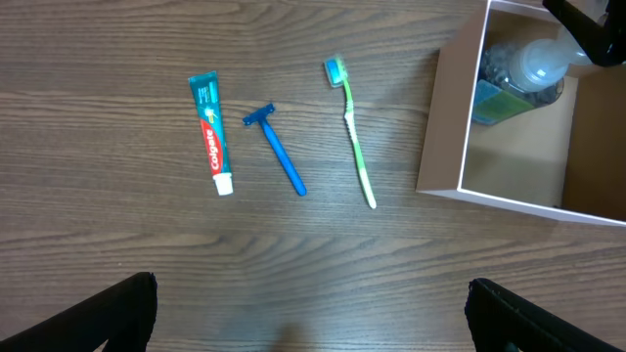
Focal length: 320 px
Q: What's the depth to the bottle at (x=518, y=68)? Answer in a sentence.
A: It's 262 mm away.
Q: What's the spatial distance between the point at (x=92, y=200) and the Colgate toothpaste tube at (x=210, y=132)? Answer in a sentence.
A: I'd say 161 mm.
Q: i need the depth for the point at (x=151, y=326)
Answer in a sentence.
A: The camera is 93 mm from the point at (x=151, y=326).
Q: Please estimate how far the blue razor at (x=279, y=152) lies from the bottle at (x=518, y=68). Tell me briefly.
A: Roughly 242 mm in a straight line.
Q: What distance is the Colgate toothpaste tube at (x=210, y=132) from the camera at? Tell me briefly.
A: Around 360 mm.
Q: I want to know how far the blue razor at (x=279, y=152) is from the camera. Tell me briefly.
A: Roughly 364 mm from the viewpoint.
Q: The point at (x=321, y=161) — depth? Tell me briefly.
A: 381 mm from the camera.
